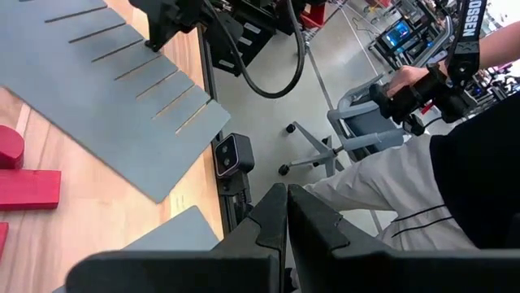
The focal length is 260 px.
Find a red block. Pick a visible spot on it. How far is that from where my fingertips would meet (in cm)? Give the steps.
Where the fingertips would meet: pixel (286, 195), depth ≈ 11.0 cm
Red block: pixel (29, 187), depth ≈ 20.8 cm
Forward = object depth - fingertip depth = 20.8 - 11.0 = 9.8 cm
Right of the fingertips ≈ -19.6 cm
Down from the fingertips ≈ 1.2 cm
Distance = √(forward² + right² + down²) = √(9.8² + (-19.6)² + 1.2²) = 21.9 cm
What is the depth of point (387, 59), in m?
4.207
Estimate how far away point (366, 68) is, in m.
3.841
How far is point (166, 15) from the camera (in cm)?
29.6
